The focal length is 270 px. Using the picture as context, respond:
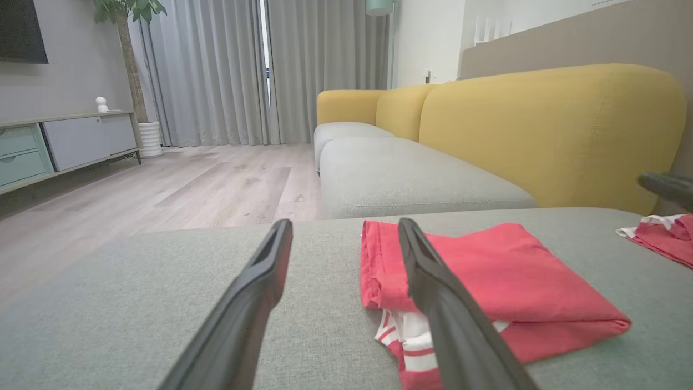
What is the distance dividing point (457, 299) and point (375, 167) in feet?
2.680

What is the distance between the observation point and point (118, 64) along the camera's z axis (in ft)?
8.797

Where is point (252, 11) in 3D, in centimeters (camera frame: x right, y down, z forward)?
(-109.7, -213.2, 315.3)

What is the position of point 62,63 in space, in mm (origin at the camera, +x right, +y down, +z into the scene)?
(-2243, -1049, 2019)

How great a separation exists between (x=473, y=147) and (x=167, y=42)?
3.697 metres

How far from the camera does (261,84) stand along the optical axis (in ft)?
11.171

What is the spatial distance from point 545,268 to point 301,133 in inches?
142.10

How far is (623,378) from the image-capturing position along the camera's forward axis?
19.1 cm

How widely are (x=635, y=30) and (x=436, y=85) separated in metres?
0.917

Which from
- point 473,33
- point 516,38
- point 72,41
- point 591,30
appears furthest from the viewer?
point 72,41

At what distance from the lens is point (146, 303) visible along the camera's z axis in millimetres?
269

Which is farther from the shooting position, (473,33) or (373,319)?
(473,33)

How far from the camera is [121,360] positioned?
206 millimetres

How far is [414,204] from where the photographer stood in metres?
0.659

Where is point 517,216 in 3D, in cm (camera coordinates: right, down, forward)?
(30.7, 3.9, 48.3)

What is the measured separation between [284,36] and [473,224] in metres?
3.567

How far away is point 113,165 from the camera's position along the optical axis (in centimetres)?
248.6

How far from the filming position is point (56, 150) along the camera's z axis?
1.620 m

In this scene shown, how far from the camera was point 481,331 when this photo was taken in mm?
59

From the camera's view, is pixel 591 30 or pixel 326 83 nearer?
pixel 591 30

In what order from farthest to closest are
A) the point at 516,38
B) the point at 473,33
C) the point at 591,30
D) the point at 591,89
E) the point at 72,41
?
the point at 72,41 → the point at 473,33 → the point at 516,38 → the point at 591,30 → the point at 591,89

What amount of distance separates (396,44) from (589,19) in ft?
8.069

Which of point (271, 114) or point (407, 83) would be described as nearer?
point (407, 83)
